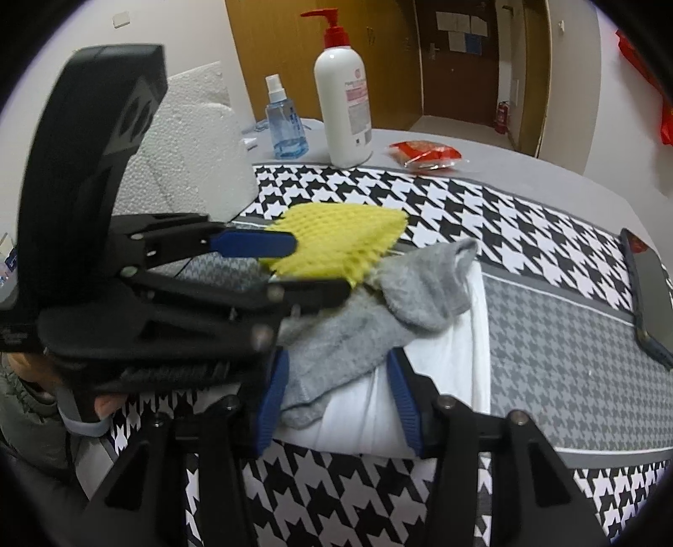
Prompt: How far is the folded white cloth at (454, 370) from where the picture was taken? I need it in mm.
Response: Roughly 117mm

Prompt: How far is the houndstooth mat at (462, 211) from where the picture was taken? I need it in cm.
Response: Roughly 20.3cm

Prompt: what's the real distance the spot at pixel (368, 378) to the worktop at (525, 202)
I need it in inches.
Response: Roughly 9.3in

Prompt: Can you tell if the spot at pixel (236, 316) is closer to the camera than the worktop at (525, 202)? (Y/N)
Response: Y

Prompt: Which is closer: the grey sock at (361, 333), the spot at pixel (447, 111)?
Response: The grey sock at (361, 333)

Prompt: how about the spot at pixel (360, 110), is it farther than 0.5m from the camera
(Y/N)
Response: N

